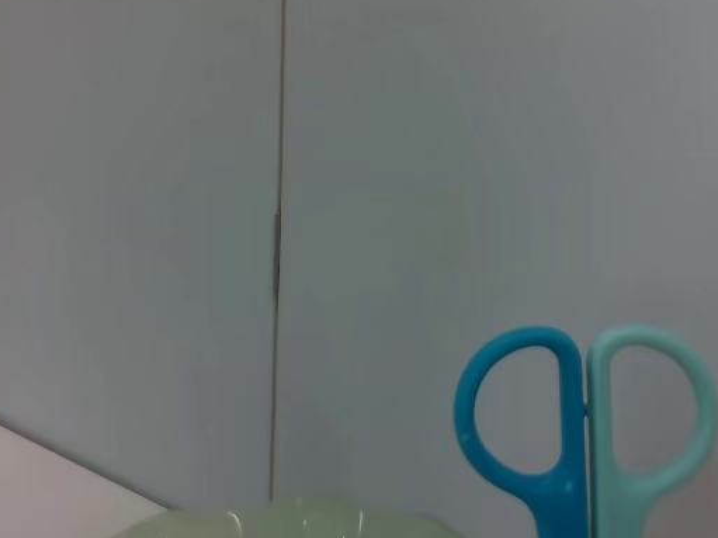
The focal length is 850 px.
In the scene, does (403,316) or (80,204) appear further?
(80,204)

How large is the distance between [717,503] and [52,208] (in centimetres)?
49.0

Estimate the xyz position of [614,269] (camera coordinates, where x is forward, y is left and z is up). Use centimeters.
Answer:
(34.6, -10.4, 0.0)

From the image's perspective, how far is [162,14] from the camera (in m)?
0.527

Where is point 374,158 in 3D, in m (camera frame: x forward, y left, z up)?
(0.425, -0.008, 0.056)

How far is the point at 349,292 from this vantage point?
444mm

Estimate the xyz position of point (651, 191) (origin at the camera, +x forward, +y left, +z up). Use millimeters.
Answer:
(333, -115, 30)

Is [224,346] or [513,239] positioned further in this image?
[224,346]

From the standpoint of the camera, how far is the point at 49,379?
0.655 meters

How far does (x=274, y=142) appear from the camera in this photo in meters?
0.471

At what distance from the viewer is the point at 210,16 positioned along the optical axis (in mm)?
497

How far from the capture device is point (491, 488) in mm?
396

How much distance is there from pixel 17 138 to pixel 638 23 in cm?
49.0

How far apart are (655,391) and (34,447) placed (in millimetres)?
499

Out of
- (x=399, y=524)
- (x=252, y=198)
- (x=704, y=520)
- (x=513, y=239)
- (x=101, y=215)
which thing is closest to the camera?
(x=704, y=520)

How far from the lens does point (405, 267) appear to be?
418mm

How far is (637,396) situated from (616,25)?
149mm

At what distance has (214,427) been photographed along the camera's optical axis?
0.529 meters

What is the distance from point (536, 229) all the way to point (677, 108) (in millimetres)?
77

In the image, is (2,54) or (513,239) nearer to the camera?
(513,239)

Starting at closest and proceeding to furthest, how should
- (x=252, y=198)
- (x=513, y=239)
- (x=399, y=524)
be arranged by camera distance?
(x=513, y=239) → (x=399, y=524) → (x=252, y=198)

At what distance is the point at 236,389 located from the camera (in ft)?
1.677

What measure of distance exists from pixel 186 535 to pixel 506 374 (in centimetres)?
17.6
